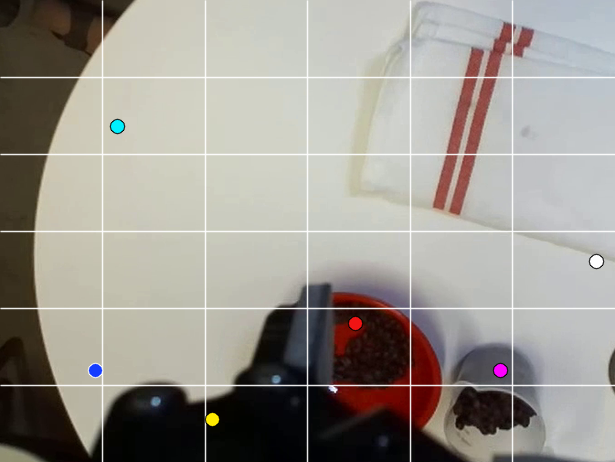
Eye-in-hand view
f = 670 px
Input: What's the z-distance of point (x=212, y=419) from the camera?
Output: 0.114 m
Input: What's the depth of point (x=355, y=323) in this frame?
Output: 0.632 m
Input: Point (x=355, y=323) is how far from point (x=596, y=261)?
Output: 0.226 m
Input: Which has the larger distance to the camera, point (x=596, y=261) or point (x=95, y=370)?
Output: point (x=95, y=370)
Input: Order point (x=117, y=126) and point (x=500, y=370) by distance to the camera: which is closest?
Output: point (x=500, y=370)
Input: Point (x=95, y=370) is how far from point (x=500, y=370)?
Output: 0.452 m
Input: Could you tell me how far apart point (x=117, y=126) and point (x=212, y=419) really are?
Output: 0.580 m
